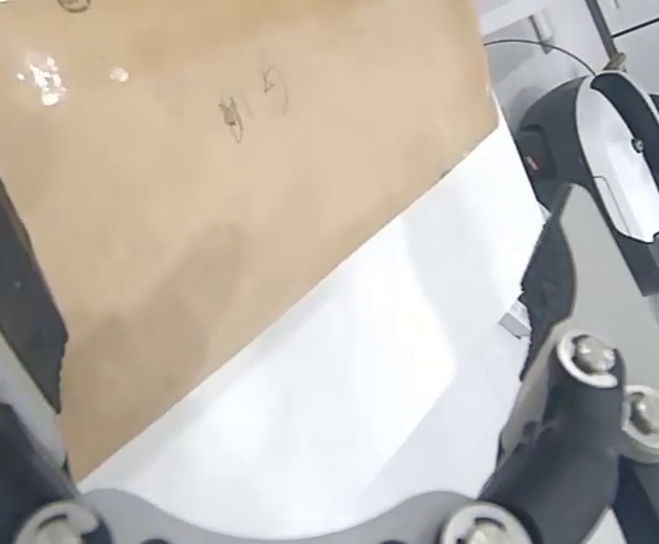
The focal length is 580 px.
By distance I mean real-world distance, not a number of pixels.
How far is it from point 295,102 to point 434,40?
0.374 feet

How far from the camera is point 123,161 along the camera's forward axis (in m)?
0.152

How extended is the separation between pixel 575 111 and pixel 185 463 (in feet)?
5.697

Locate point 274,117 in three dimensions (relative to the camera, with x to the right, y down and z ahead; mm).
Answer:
(-18, -53, 195)

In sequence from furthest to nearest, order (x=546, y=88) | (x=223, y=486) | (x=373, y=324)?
1. (x=546, y=88)
2. (x=373, y=324)
3. (x=223, y=486)

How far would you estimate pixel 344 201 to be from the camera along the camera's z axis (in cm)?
22.4

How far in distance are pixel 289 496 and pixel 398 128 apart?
0.263 m

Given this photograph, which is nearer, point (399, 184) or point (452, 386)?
point (399, 184)

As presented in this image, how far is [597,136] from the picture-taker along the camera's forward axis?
5.826 feet

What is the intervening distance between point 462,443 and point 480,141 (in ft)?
4.637

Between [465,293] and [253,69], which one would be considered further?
[465,293]

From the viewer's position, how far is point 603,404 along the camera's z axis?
0.082 metres

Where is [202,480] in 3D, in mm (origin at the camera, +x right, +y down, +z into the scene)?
(-76, 123, 359)

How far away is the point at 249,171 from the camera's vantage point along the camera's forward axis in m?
0.187

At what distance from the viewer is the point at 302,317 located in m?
0.426

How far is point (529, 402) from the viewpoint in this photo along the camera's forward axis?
0.294 ft

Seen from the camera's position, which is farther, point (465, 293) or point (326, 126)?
point (465, 293)

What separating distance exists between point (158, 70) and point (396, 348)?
0.371 meters

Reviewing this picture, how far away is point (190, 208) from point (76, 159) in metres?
0.039

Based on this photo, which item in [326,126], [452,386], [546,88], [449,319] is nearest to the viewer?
[326,126]

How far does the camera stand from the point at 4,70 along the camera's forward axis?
12.6 centimetres

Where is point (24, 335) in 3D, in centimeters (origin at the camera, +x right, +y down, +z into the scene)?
(-5.2, 1.1, 9.6)

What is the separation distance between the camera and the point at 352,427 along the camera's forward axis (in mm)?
451
